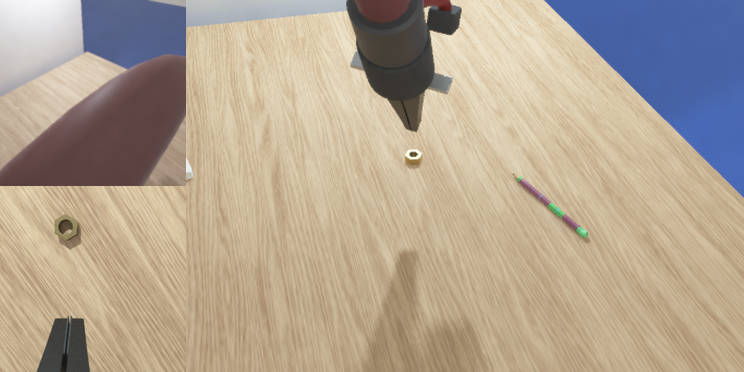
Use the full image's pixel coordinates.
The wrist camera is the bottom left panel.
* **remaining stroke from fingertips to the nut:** 11.3 centimetres
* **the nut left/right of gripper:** Left
